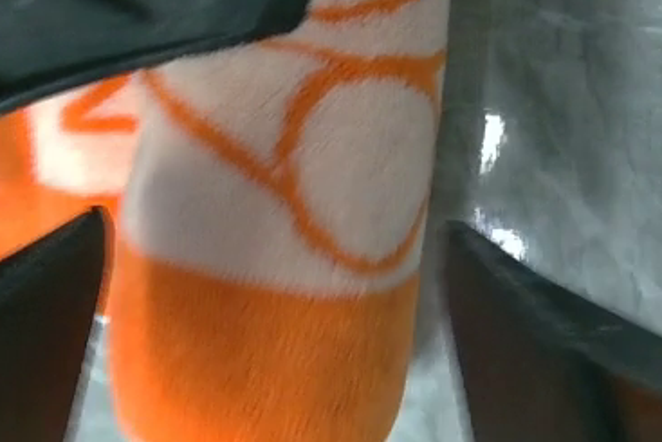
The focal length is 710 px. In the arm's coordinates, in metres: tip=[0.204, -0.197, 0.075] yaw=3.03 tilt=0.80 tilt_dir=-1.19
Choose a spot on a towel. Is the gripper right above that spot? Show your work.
Towel: pixel (262, 170)
Where the gripper would land: (279, 227)
Error right in the image ≈ -0.004 m
Error up in the image ≈ 0.012 m
Image right, in the arm's axes = (cos(yaw), sin(yaw)) = (cos(3.03), sin(3.03)) = (-0.994, 0.111)
Image up, in the arm's axes = (-sin(yaw), cos(yaw)) = (-0.111, -0.994)
Move = error right × image right + error up × image up = -0.004 × (-0.994, 0.111) + 0.012 × (-0.111, -0.994) = (0.003, -0.012) m
New position = tip + move = (0.204, -0.197) + (0.003, -0.012) = (0.207, -0.209) m
Length of the move = √(0.003² + (-0.012)²) = 0.012 m
Lined up (within 0.02 m)? 0.012 < 0.02, so yes
